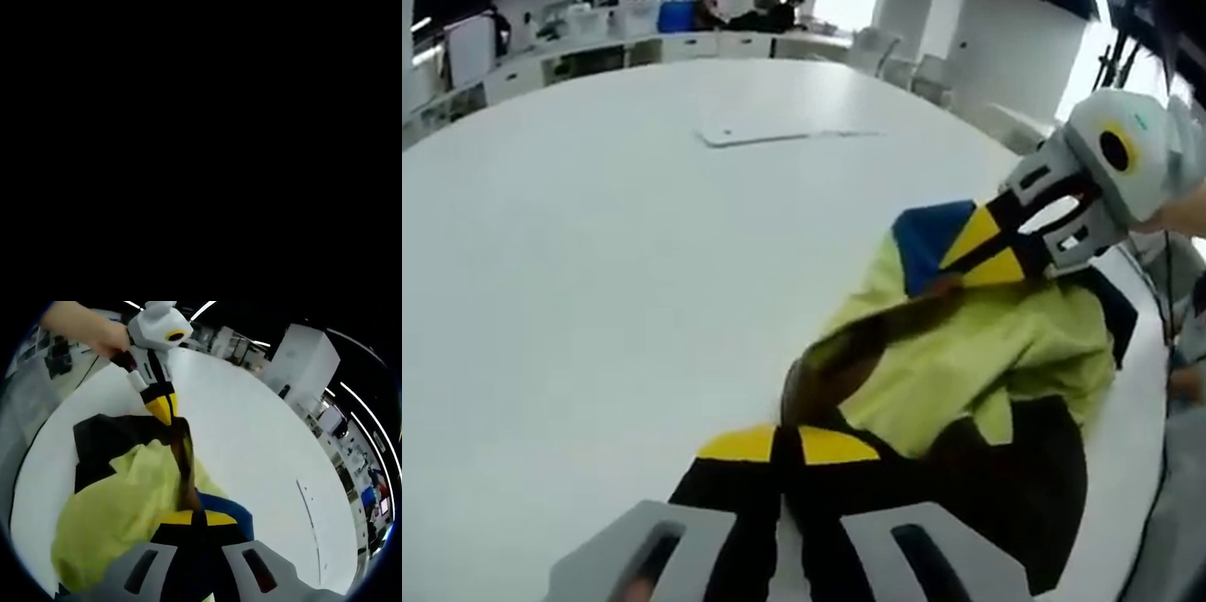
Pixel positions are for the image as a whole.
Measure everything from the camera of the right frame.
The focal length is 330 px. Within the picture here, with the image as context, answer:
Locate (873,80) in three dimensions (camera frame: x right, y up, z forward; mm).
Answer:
(219, 657, 818)

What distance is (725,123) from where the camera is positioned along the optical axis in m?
0.362

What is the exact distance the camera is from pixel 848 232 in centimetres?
25.1

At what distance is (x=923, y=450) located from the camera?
0.129m

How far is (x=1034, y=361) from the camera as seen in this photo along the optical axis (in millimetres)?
135

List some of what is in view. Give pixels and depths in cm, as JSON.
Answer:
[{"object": "round white table", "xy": [555, 264], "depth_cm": 17.3}, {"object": "flat pale sheet", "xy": [764, 134], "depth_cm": 35.4}]

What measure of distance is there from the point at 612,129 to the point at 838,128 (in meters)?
0.305

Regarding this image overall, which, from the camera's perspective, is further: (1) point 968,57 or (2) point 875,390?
(1) point 968,57

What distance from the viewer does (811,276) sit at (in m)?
0.210

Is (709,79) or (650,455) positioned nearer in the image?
(650,455)

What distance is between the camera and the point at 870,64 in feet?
6.188

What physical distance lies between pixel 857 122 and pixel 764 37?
2075 mm

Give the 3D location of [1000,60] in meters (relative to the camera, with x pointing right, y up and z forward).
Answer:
(2.831, 3.302, 3.038)

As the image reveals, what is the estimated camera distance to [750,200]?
254 millimetres

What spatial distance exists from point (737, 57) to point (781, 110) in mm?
1970

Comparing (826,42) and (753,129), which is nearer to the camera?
(753,129)

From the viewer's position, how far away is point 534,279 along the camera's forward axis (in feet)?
0.528

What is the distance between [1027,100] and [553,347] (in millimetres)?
5159
